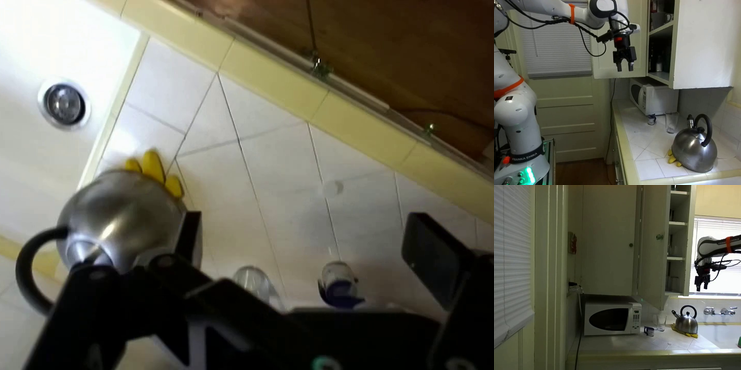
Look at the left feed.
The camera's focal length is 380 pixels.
Tell me how much more distant the surface at (39, 220) is than the surface at (286, 154). Use cm.
11.8
The tiled counter @ (269, 169) to the surface at (461, 50), how far? Use cm.
108.5
what depth is the surface at (181, 38) at
Use cm.
52.6
